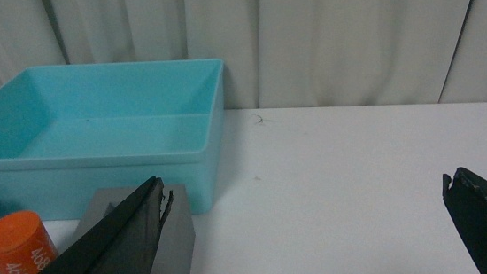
the orange cylinder located at (16, 245) target offset from the jaw tips = 22.0 centimeters left, then 18.7 centimeters down, then 12.1 centimeters forward
